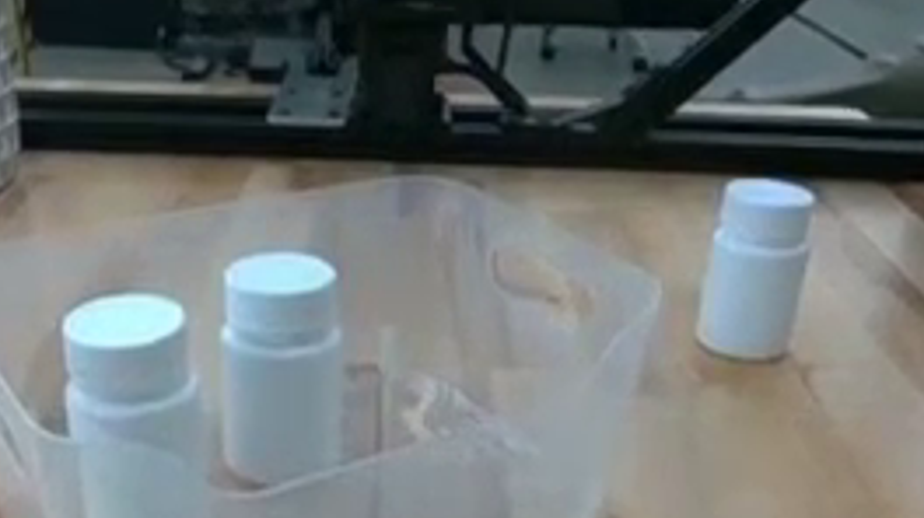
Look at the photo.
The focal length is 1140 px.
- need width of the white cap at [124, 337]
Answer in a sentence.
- A grasp on the white cap at [124, 337] requires a jaw opening of about 3.4 centimeters.
